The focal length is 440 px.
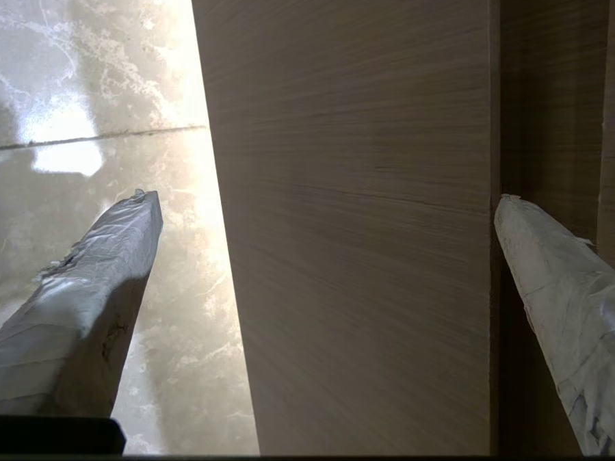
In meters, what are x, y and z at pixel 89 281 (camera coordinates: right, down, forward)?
(-0.044, 0.010, 0.087)

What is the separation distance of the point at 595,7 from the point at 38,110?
524 millimetres

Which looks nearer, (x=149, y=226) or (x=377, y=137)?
(x=149, y=226)

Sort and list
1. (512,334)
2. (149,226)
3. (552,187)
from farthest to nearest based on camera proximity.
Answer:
(512,334) → (552,187) → (149,226)

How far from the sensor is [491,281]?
0.154 metres

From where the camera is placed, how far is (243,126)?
0.306 meters

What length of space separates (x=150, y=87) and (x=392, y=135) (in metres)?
0.440

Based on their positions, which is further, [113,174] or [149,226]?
[113,174]

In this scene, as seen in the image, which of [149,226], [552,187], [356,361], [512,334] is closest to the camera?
[149,226]

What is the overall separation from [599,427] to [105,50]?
0.565 m

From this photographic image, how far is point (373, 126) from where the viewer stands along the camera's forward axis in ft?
0.625

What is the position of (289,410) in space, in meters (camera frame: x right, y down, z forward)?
(-0.015, 0.140, 0.340)

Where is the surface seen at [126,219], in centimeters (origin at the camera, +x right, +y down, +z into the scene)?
(-4.5, -0.3, 10.8)

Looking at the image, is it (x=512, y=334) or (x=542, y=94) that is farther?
(x=512, y=334)

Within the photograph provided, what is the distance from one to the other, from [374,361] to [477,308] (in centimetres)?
7.9

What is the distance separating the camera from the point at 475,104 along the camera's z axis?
5.71 inches

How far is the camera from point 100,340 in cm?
8.2

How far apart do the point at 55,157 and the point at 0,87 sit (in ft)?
0.286

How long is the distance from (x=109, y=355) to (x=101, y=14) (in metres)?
0.528

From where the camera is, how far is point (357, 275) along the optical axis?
0.223 metres

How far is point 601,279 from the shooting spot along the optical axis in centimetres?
8.4

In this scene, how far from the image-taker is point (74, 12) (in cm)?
48.0

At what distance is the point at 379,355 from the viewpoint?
22.0cm
